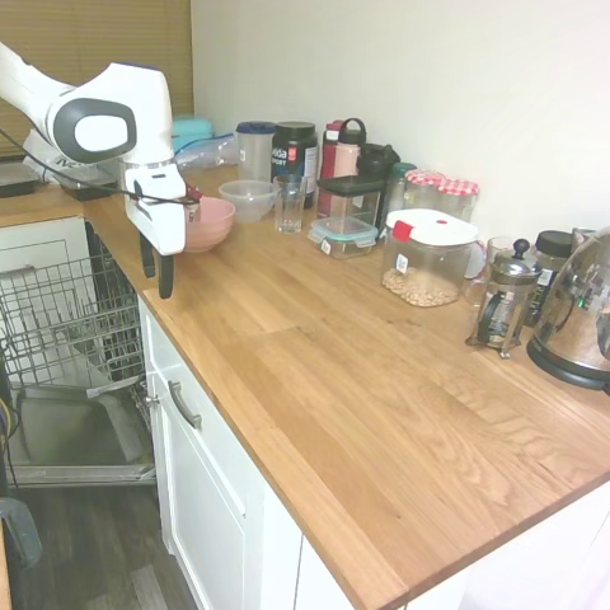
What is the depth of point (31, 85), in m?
0.695
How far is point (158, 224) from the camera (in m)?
0.704
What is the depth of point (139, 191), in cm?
71.1
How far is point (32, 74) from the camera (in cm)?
69.1
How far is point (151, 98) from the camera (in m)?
0.677
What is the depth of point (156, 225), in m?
0.706
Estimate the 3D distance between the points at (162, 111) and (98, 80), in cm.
9.2
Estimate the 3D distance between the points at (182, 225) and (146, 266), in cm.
18.2
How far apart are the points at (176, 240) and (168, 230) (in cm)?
2.0
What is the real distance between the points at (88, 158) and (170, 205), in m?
0.128
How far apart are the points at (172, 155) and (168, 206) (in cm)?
8.8
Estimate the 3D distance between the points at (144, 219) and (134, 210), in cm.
5.9
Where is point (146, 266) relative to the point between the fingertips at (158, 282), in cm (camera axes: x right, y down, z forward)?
-2.4, -3.1, 2.1
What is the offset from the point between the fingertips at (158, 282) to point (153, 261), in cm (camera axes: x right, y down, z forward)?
-1.3, -4.0, 2.2
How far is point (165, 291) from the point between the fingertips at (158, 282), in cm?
4.8
